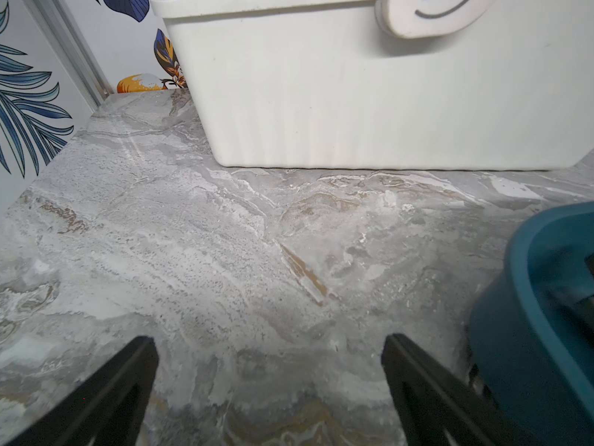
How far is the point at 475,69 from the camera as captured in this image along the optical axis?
157 mm

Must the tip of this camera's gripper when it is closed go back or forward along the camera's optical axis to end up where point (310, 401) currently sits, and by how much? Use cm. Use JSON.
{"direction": "forward", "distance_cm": 3.8}

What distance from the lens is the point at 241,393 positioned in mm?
136

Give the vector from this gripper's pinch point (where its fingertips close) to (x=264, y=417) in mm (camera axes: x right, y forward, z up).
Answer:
(-7, 33, -47)

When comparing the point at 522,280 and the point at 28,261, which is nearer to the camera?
the point at 522,280

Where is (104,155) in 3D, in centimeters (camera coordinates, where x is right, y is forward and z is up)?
(-22.6, 26.5, 7.4)

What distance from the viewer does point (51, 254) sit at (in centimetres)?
18.8

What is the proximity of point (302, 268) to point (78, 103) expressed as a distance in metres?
0.42

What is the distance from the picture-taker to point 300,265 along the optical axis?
0.596 ft

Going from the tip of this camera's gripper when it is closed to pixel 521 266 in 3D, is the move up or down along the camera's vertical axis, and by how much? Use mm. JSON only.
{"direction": "up", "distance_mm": 30}

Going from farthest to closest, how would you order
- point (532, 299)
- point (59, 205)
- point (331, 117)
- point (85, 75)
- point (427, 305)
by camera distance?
point (85, 75)
point (59, 205)
point (331, 117)
point (427, 305)
point (532, 299)

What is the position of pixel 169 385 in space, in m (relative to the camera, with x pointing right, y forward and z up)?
(-0.073, 0.138, -0.086)

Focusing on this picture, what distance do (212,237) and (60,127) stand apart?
1.039ft

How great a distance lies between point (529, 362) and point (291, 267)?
0.12 meters

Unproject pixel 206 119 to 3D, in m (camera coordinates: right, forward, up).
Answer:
(-0.077, 0.200, 0.082)

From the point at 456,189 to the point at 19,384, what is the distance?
1.085ft

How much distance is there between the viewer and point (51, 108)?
0.30 meters

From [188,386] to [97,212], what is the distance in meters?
0.18

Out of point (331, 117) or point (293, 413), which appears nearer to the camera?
point (293, 413)

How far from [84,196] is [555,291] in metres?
0.37

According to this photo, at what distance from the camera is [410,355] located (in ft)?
0.28

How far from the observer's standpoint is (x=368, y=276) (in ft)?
0.58

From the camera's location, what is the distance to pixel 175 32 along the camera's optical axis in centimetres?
14.8

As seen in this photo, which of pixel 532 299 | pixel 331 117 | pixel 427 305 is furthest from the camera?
pixel 331 117

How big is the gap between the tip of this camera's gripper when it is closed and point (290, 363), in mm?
56

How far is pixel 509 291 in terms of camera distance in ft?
0.35

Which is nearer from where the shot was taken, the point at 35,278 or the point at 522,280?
the point at 522,280
